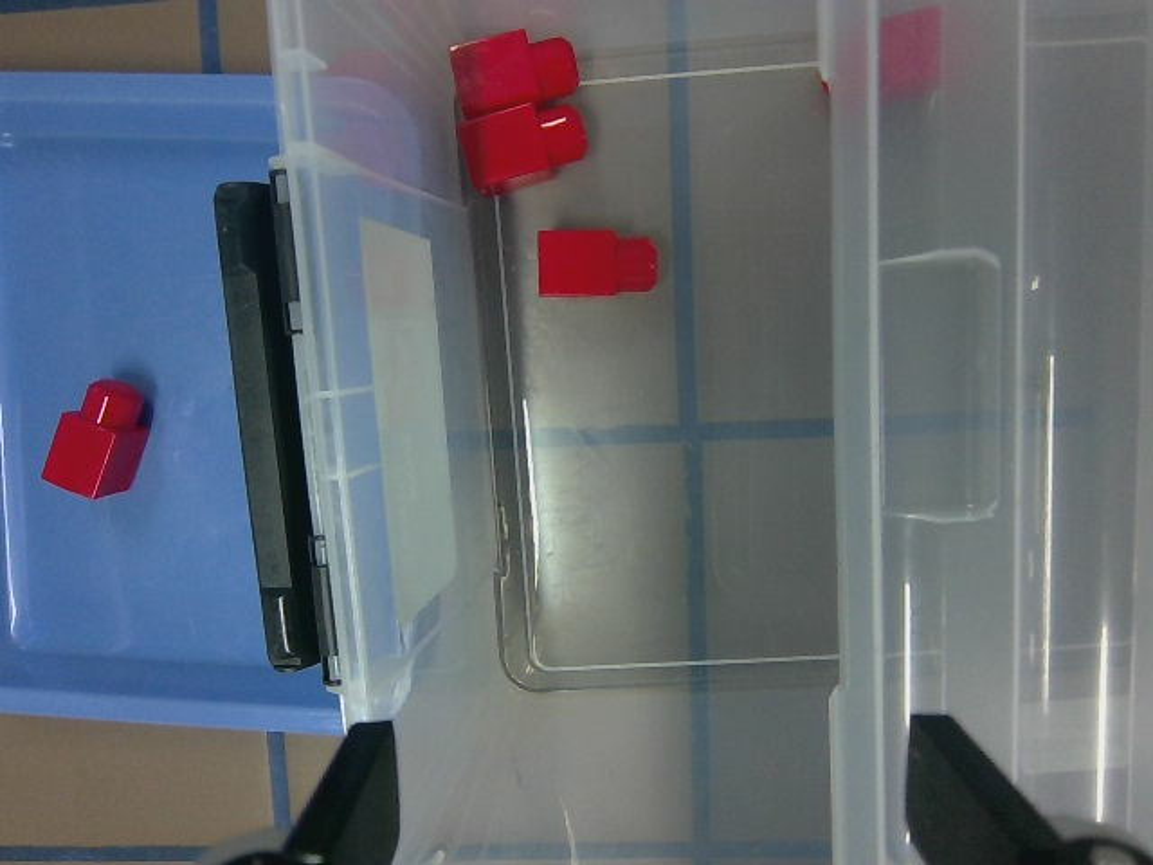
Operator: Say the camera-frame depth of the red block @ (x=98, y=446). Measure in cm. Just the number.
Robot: 42.4
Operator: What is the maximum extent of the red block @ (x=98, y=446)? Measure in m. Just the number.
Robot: 0.059
